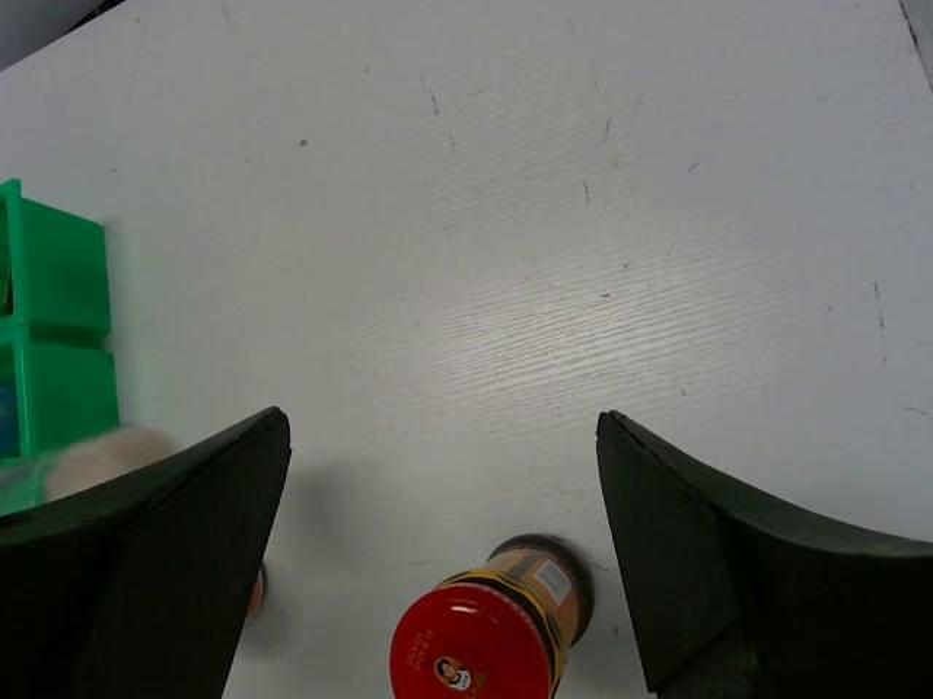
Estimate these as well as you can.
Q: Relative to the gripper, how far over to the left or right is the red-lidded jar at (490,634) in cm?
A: 1.5 centimeters to the right
